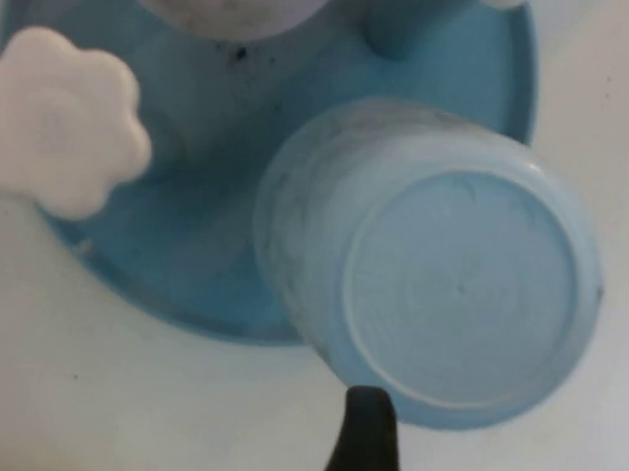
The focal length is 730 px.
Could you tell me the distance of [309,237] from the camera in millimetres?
152

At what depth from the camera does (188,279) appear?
0.275 m

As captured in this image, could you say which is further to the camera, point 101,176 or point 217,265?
point 217,265

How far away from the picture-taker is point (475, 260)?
0.459 ft

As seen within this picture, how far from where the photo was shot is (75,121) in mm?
130

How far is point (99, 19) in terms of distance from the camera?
0.858 feet

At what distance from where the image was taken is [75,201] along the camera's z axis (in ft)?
0.431

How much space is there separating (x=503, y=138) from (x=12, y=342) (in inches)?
8.59

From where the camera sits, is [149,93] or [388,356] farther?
[149,93]

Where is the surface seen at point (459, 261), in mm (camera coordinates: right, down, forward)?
(28, 5, 140)

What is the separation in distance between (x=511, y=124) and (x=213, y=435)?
16.9 centimetres

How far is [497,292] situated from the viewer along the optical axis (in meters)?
0.141

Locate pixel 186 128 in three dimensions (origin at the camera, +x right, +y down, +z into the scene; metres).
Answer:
(-0.047, -0.040, 0.270)

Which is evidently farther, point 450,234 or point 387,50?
point 387,50

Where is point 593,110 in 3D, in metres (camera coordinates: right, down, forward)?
(0.108, -0.048, 0.288)

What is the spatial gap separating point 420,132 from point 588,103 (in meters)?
0.170

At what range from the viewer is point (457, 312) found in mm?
140

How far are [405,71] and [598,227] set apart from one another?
0.098 metres

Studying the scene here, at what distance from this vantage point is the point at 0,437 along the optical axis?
28.6 cm

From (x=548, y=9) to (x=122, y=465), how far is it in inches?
9.57

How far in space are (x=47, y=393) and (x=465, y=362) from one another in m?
0.202
